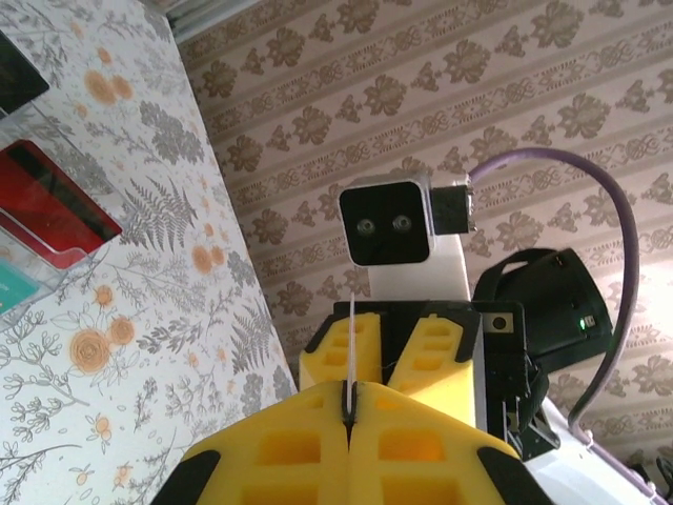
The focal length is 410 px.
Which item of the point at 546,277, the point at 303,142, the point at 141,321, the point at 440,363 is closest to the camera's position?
the point at 440,363

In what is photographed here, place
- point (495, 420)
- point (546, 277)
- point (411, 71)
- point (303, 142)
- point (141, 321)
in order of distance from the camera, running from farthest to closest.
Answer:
point (303, 142) → point (411, 71) → point (141, 321) → point (546, 277) → point (495, 420)

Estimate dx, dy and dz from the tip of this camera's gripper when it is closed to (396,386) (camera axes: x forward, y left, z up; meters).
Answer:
(0.038, -0.017, -0.009)

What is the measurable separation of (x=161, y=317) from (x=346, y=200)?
0.347m

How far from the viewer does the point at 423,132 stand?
0.669m

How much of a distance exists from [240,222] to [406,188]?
0.624 meters

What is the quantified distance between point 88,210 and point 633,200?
706 millimetres

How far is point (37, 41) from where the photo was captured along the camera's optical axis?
16.14 inches

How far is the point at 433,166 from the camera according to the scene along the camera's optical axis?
674 millimetres

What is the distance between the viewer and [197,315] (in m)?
0.520

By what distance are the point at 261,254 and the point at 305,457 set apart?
28.02 inches

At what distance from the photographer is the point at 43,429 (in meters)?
0.309

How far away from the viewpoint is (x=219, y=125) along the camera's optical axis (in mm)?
752

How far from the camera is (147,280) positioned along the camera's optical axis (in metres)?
0.456

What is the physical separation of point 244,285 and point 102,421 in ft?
1.036

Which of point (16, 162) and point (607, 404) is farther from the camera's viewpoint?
point (607, 404)

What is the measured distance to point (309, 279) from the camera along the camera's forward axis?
0.750m

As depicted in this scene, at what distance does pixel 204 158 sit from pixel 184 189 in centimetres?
10.0

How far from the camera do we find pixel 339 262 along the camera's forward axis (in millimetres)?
732

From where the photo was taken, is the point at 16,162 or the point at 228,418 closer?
the point at 16,162

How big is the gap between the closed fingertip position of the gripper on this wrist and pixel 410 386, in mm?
43

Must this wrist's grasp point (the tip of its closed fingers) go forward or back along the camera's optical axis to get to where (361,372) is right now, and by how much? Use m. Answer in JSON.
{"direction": "forward", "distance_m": 0.058}

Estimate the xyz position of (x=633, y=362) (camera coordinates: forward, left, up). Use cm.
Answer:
(64.8, -46.9, -17.5)

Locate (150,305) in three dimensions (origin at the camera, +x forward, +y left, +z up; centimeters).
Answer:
(45.1, 20.9, -5.8)

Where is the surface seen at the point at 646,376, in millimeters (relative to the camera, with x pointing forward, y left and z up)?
(647, -488, -196)

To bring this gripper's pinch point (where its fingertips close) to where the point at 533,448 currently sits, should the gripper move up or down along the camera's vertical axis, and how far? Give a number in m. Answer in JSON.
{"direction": "down", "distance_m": 0.108}

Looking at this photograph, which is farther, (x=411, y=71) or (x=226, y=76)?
(x=226, y=76)
